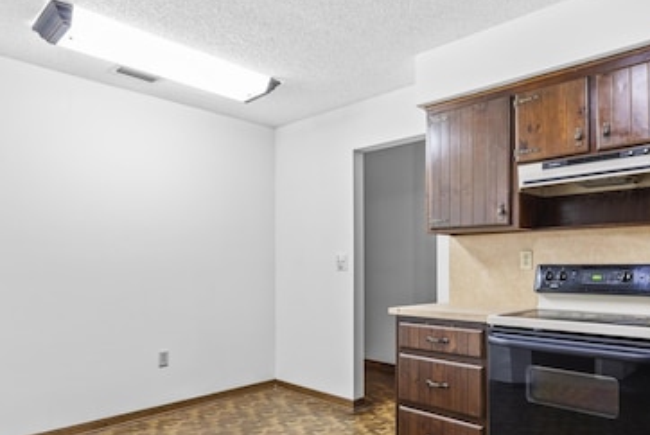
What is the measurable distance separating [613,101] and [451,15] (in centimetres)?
96

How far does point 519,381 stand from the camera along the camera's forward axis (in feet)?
7.32

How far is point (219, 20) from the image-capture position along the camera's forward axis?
9.74ft

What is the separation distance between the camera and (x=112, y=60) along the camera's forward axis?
331 cm

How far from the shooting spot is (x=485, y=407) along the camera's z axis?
242 cm

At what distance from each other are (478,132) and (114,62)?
7.34 ft

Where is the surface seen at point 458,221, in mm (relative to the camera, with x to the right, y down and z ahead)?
(787, 30, 2926)

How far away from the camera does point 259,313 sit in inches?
190

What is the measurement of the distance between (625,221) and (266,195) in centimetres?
326

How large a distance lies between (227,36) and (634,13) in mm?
2165

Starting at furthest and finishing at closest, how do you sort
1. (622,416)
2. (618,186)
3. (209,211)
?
(209,211)
(618,186)
(622,416)

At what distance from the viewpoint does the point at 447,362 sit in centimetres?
260

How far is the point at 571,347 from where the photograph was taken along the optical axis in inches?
80.2

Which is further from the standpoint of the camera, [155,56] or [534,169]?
[155,56]

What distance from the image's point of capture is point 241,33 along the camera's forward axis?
10.2 ft

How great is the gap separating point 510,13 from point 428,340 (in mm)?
1786

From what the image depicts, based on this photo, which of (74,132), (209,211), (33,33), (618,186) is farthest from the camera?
(209,211)

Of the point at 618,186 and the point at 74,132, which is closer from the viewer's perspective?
the point at 618,186

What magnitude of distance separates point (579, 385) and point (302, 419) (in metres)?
2.32

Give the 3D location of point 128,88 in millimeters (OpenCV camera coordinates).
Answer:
(-1429, -935, 4127)

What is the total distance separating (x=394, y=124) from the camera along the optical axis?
3.98 meters

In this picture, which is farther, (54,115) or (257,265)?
(257,265)

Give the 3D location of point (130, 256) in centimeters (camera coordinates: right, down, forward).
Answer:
(-144, 31, 407)
